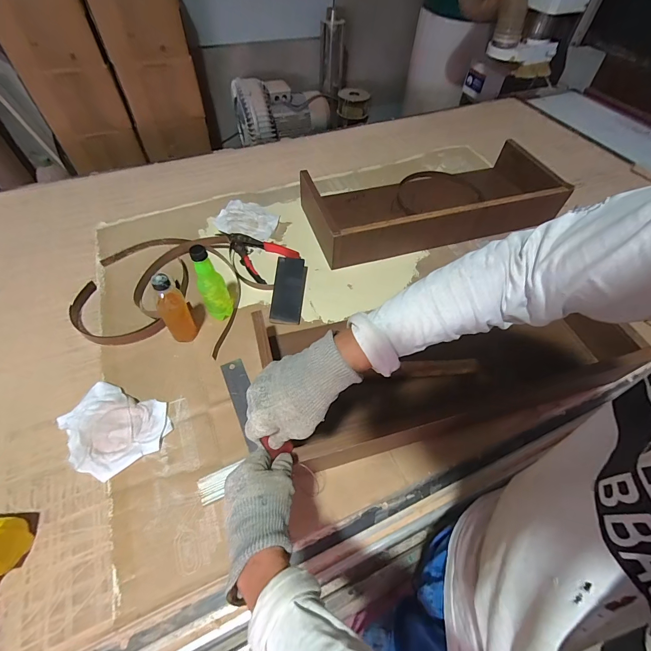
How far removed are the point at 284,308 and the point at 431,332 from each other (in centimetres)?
46.6

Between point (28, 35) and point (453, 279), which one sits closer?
point (453, 279)

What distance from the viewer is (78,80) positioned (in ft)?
4.567

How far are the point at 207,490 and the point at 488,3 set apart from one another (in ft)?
6.169

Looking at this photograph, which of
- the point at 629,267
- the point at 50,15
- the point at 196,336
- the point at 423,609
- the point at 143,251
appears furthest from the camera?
the point at 50,15

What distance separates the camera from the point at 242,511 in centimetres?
35.2

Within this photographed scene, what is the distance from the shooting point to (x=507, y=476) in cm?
61.9

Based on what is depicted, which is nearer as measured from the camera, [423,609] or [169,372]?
[423,609]

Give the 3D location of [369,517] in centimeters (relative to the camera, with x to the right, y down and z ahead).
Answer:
(7.5, 32.4, 56.4)

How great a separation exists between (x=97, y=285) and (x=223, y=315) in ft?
1.106

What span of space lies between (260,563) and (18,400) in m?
0.631

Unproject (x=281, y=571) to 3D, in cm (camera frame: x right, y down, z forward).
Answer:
(-3.9, 22.0, 29.8)

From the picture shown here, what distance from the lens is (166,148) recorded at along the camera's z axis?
1.706 m

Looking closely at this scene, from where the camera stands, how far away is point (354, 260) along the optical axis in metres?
0.865

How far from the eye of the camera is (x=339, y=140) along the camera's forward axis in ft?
4.050

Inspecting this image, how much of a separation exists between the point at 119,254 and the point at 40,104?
1178 mm

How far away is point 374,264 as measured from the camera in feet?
2.907

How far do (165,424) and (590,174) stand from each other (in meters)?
1.515

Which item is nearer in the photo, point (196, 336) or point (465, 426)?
point (465, 426)

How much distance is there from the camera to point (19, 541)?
1.587ft

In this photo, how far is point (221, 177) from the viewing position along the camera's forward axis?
3.582 feet

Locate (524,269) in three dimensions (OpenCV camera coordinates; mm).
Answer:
(195, -55, 327)

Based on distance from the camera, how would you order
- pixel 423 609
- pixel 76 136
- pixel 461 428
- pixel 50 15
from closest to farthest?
pixel 423 609, pixel 461 428, pixel 50 15, pixel 76 136
